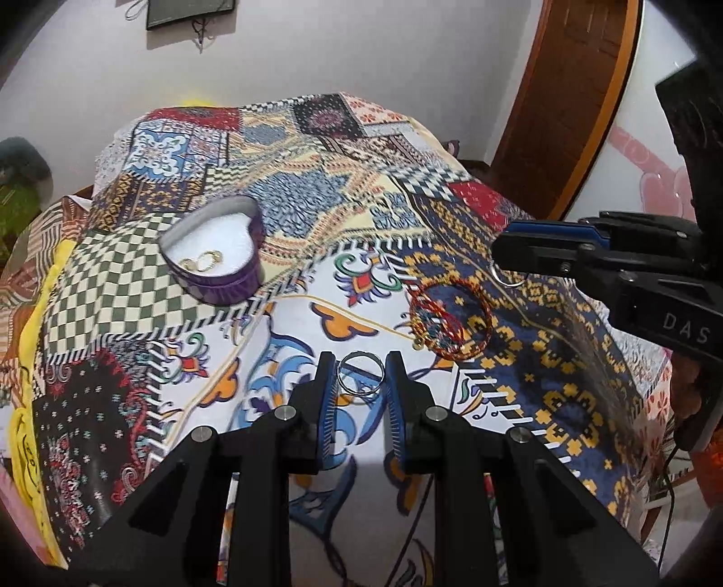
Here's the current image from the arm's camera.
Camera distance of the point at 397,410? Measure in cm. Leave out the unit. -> 8.6
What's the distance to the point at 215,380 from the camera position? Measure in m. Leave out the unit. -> 0.157
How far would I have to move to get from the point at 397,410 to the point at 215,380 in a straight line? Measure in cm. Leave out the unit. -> 13.0
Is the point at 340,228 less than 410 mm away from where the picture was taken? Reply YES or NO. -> YES
